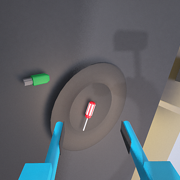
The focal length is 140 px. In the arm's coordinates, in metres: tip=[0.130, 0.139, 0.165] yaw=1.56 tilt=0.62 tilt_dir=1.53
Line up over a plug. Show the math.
Plug: at (37, 79)
Where the gripper would land if it went straight down: (42, 83)
Gap right in the picture ≈ -0.013 m
Gap up in the picture ≈ 0.016 m
Picture right, in the arm's axes = (cos(yaw), sin(yaw)) = (cos(1.56), sin(1.56)) = (0.011, 1.000)
Picture up, in the arm's axes = (-sin(yaw), cos(yaw)) = (-1.000, 0.011)
Move = gap right × picture right + gap up × picture up = -0.013 × (0.011, 1.000) + 0.016 × (-1.000, 0.011) = (-0.016, -0.013) m
Goal = tip + move = (0.130, 0.139) + (-0.016, -0.013) = (0.114, 0.126) m
Distance to move = √((-0.016)² + (-0.013)²) = 0.021 m
Lined up already (within 0.02 m)? 0.021 ≥ 0.02, so no
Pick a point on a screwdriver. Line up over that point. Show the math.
Screwdriver: at (89, 111)
Where the gripper would land if it went straight down: (42, 83)
Gap right in the picture ≈ 0.110 m
Gap up in the picture ≈ -0.104 m
Picture right, in the arm's axes = (cos(yaw), sin(yaw)) = (cos(1.56), sin(1.56)) = (0.011, 1.000)
Picture up, in the arm's axes = (-sin(yaw), cos(yaw)) = (-1.000, 0.011)
Move = gap right × picture right + gap up × picture up = 0.110 × (0.011, 1.000) + (-0.104) × (-1.000, 0.011) = (0.105, 0.109) m
Goal = tip + move = (0.130, 0.139) + (0.105, 0.109) = (0.235, 0.248) m
Distance to move = √(0.105² + 0.109²) = 0.151 m
Lined up already (within 0.02 m)? 0.151 ≥ 0.02, so no
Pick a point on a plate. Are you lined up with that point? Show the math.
Plate: at (77, 99)
Where the gripper would land if it went straight down: (42, 83)
Gap right in the picture ≈ 0.084 m
Gap up in the picture ≈ -0.062 m
Picture right, in the arm's axes = (cos(yaw), sin(yaw)) = (cos(1.56), sin(1.56)) = (0.011, 1.000)
Picture up, in the arm's axes = (-sin(yaw), cos(yaw)) = (-1.000, 0.011)
Move = gap right × picture right + gap up × picture up = 0.084 × (0.011, 1.000) + (-0.062) × (-1.000, 0.011) = (0.063, 0.083) m
Goal = tip + move = (0.130, 0.139) + (0.063, 0.083) = (0.193, 0.222) m
Distance to move = √(0.063² + 0.083²) = 0.104 m
Lined up (within 0.02 m)? 0.104 ≥ 0.02, so no
